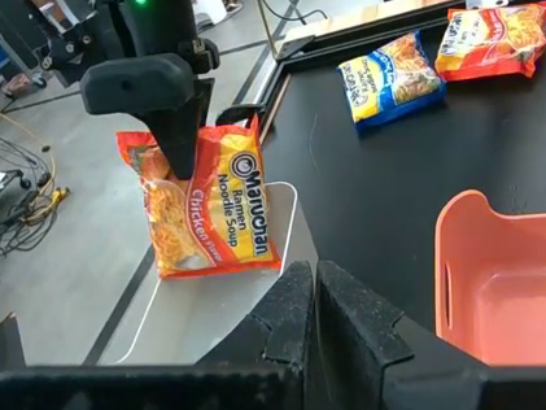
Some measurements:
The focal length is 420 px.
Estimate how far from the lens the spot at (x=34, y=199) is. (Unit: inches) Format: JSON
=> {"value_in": 112.0}
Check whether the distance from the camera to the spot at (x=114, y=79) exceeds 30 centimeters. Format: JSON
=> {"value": false}
